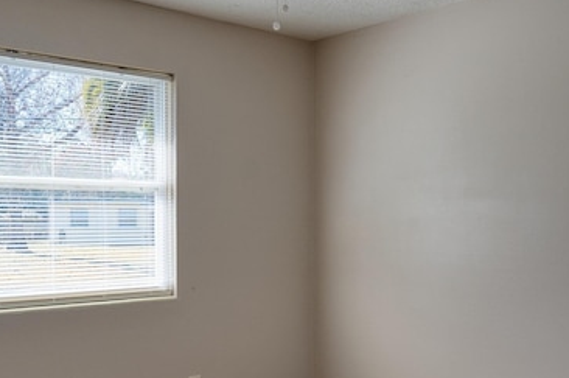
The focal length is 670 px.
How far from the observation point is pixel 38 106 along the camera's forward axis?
3.61 metres

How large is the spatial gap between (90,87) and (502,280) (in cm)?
244

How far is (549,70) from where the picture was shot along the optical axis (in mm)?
3181

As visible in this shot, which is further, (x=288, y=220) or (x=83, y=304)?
(x=288, y=220)

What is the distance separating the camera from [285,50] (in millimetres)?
4472

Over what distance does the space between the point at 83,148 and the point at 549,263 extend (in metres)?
2.52

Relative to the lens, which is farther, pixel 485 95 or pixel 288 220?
pixel 288 220

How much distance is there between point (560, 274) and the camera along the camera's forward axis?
3089 millimetres

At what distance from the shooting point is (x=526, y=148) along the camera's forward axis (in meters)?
3.27

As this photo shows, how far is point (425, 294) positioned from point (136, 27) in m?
2.23

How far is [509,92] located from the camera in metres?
3.36

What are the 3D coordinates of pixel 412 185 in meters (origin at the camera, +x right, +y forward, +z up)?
(0.77, 3.91, 0.02)

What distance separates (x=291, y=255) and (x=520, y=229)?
5.49 ft

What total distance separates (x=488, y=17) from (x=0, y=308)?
9.51 ft

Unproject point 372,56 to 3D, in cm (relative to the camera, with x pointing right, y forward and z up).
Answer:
(56, 418, 83)

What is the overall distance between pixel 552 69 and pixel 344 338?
216cm

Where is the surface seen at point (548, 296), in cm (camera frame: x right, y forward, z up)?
(130, 314, -53)

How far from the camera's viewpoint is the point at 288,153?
447 cm

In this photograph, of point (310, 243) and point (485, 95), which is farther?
point (310, 243)

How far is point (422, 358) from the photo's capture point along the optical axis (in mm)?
3789

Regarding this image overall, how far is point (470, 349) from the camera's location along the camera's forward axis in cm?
351
